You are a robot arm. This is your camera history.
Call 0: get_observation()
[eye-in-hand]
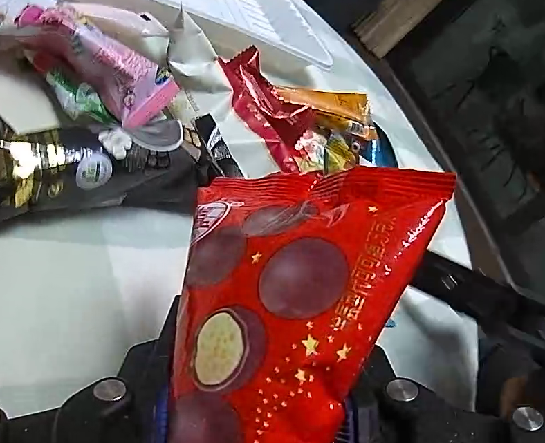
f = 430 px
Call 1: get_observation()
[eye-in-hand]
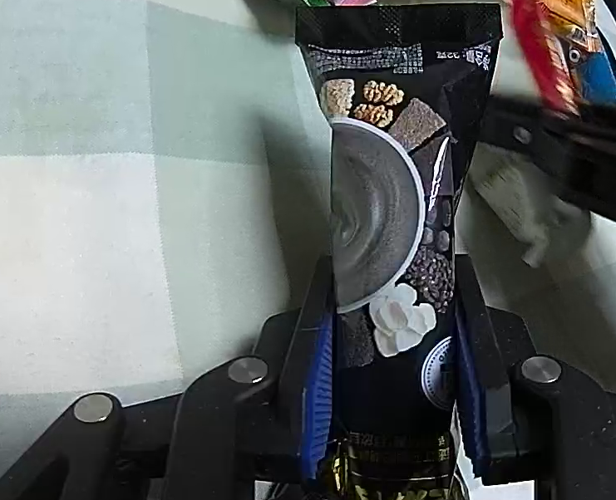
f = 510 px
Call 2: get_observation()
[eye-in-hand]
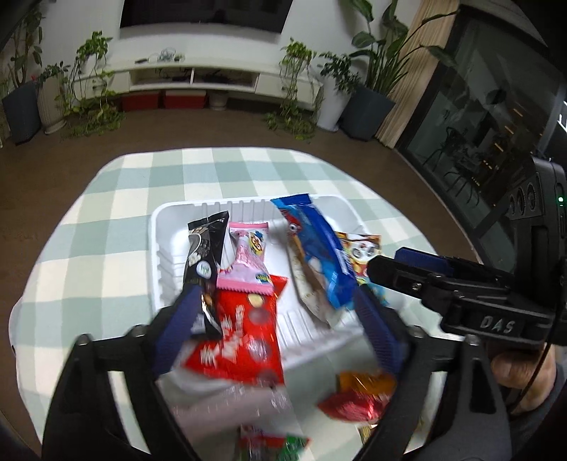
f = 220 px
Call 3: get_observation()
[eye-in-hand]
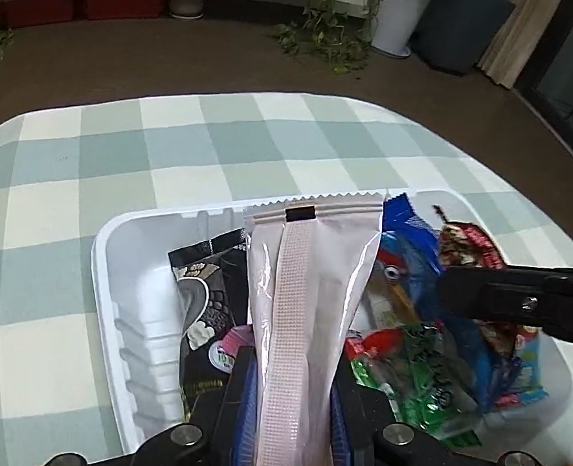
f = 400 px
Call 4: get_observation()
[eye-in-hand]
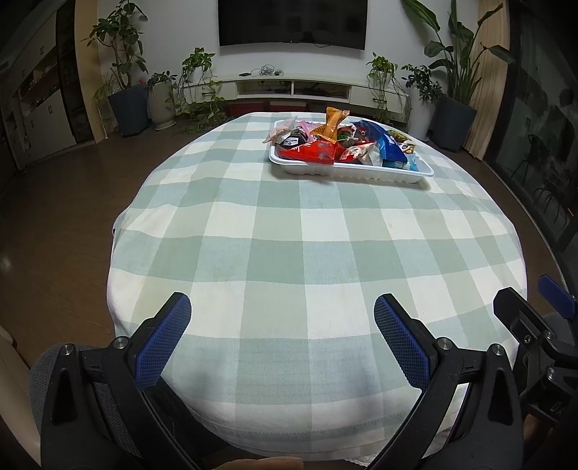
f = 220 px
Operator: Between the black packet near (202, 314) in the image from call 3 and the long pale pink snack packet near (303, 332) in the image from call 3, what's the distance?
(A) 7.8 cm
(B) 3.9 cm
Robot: (A)
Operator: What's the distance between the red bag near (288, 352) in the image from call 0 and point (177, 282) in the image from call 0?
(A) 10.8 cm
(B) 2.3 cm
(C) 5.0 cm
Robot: (A)
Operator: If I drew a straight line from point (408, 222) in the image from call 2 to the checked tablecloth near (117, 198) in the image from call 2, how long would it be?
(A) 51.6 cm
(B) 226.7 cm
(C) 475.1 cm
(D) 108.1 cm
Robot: (A)
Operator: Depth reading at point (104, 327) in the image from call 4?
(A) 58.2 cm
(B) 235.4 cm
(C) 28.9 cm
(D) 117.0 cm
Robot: (A)
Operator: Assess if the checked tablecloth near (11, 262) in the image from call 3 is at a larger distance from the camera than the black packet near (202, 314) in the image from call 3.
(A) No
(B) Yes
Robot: (B)
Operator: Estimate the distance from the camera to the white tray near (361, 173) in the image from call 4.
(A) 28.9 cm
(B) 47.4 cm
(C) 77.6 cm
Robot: (A)
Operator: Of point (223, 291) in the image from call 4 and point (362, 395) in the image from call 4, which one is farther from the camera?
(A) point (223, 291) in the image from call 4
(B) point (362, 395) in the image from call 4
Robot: (A)
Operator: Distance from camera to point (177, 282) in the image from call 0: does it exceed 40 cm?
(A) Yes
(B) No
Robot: (B)
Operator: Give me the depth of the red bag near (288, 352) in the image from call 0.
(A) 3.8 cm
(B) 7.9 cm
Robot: (B)
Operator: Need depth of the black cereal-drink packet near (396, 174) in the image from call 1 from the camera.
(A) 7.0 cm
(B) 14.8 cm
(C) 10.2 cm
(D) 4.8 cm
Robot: (C)
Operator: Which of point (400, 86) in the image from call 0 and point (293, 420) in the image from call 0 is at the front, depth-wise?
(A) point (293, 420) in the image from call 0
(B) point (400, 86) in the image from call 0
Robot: (A)
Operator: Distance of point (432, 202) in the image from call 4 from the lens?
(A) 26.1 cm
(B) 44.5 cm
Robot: (A)
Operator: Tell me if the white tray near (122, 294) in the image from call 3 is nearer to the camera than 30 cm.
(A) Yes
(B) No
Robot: (A)
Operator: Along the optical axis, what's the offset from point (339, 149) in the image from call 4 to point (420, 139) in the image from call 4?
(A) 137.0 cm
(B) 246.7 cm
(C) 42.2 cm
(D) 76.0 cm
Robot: (A)
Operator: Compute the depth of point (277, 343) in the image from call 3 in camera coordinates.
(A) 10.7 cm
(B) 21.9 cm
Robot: (A)
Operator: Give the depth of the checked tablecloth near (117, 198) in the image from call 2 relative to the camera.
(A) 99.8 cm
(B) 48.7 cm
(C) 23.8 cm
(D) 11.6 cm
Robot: (C)
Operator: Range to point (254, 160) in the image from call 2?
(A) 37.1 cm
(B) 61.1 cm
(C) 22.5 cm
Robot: (A)
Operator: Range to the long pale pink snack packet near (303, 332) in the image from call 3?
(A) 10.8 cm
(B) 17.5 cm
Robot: (A)
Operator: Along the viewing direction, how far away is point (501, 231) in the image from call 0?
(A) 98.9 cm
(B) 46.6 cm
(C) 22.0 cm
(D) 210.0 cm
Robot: (D)
